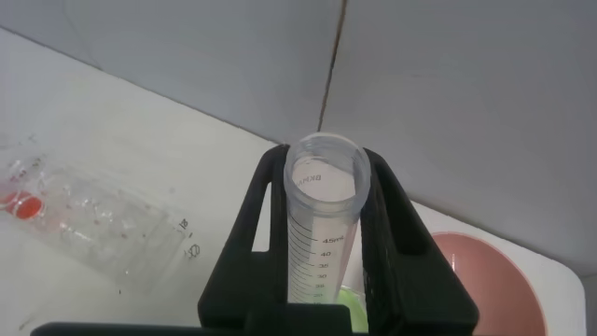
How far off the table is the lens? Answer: 15.1 inches
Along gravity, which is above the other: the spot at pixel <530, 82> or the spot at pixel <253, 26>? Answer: the spot at pixel <530, 82>
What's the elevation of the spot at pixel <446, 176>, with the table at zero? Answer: 2.9 inches
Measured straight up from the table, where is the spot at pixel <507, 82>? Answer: 8.5 inches
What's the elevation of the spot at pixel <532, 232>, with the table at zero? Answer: 1.3 inches
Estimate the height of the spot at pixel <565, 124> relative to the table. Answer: 7.7 inches
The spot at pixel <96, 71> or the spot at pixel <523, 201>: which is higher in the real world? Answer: the spot at pixel <523, 201>
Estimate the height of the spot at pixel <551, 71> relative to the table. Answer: 9.3 inches
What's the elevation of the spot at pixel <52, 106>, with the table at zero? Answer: 0.0 inches
